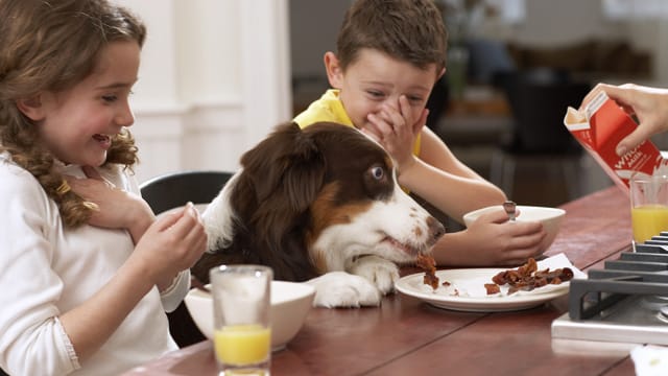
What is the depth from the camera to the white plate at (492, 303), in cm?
227.1
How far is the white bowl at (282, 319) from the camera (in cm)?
206.3
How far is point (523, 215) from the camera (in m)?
2.638
